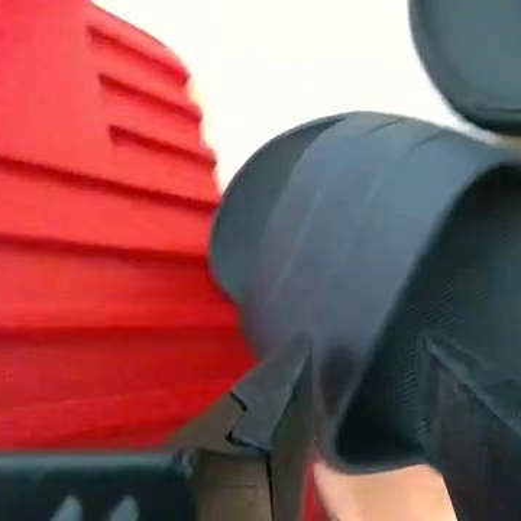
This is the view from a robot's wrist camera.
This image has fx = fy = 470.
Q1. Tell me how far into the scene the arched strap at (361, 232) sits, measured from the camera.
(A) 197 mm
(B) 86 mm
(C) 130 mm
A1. C

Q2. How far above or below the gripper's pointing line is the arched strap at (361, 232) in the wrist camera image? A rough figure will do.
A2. 19 mm up

